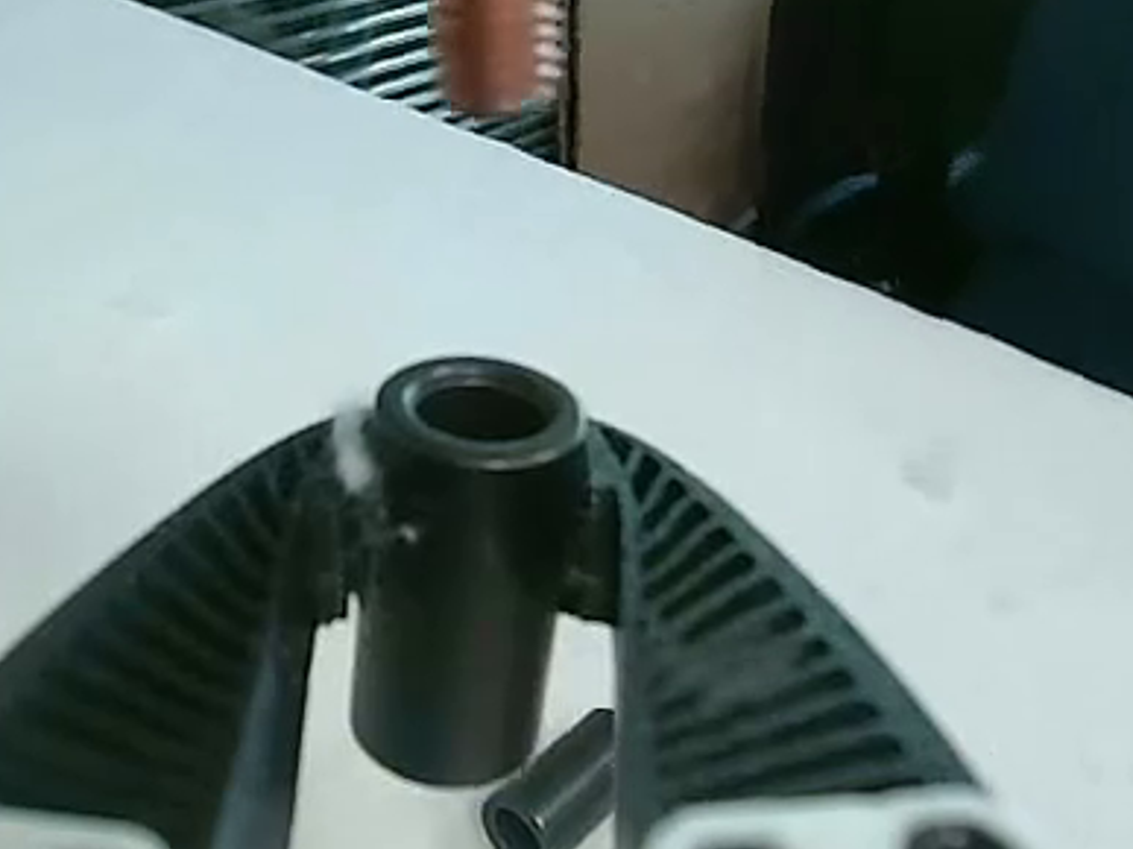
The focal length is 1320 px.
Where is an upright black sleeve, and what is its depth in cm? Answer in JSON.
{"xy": [469, 563], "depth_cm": 11.6}
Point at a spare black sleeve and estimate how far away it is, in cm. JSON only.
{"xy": [548, 821], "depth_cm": 25.0}
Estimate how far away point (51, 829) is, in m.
0.075
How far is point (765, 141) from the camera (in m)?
1.561
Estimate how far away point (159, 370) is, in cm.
39.8
